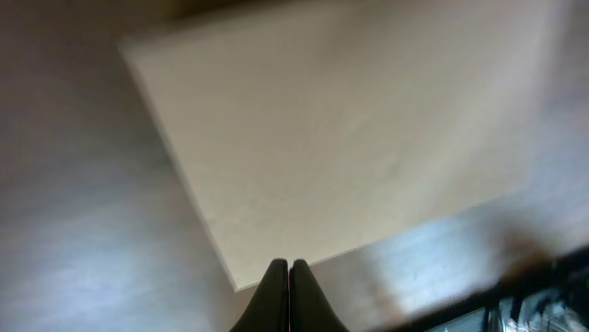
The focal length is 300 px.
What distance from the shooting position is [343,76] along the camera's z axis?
13.4cm

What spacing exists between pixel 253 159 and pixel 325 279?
0.786 ft

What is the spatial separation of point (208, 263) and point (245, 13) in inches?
8.68

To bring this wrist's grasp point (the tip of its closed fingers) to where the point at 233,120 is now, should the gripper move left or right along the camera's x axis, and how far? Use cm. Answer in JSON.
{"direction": "left", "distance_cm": 2.7}

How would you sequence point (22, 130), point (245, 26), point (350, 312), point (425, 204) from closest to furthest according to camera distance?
point (245, 26)
point (425, 204)
point (22, 130)
point (350, 312)

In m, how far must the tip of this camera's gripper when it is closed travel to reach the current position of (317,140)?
0.070

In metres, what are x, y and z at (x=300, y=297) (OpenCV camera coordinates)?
(0.001, 0.029, 0.067)

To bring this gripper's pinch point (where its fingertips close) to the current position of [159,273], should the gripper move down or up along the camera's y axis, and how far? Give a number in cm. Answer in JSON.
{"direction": "down", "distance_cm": 6.6}

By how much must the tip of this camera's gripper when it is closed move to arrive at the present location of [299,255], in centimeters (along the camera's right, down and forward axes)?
(0.3, 1.8, 7.9)

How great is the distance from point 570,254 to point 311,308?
0.564 m

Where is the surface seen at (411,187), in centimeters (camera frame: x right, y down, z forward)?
(6.7, 1.2, 17.2)

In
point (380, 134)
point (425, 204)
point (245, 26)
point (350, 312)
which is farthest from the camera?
point (350, 312)

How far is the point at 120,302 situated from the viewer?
0.924ft

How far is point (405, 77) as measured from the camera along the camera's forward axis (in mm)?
142

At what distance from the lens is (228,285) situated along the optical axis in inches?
12.03

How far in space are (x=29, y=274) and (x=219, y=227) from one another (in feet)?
0.703

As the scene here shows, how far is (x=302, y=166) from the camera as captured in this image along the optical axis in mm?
150

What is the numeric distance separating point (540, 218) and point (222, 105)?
44.6 cm

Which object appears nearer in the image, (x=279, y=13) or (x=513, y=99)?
(x=279, y=13)

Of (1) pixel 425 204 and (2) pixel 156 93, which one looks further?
(1) pixel 425 204

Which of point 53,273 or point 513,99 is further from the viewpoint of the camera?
point 53,273

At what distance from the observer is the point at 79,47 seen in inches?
7.52

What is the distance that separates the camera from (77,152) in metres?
0.217

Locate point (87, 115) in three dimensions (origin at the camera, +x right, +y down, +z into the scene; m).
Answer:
(-0.147, -0.036, 0.209)

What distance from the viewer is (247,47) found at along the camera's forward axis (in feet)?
0.395

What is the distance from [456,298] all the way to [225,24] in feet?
1.511

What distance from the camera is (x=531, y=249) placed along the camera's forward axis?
1.351 feet
